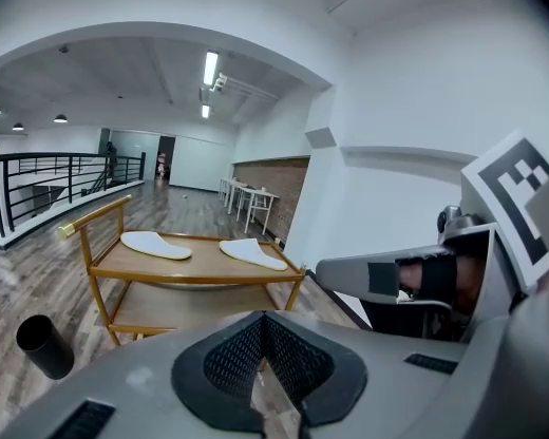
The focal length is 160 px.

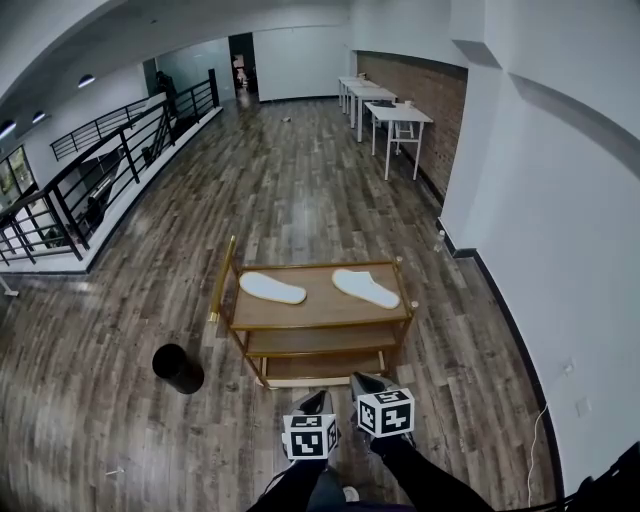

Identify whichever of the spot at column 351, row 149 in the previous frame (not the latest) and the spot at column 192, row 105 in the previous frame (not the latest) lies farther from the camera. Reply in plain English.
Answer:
Looks like the spot at column 192, row 105 in the previous frame (not the latest).
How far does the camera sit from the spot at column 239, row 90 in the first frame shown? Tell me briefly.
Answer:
Approximately 3.00 m.
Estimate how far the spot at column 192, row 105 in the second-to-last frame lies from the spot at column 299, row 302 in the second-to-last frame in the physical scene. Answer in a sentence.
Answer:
It comes to 6.69 m.
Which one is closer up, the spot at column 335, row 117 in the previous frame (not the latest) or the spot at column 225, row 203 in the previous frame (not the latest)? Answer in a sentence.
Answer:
It looks like the spot at column 335, row 117 in the previous frame (not the latest) is nearer.
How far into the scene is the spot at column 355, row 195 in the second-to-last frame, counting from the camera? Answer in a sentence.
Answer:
The camera is 1.51 m from the spot at column 355, row 195 in the second-to-last frame.
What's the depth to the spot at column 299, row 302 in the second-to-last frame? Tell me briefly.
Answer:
Depth: 1.36 m.
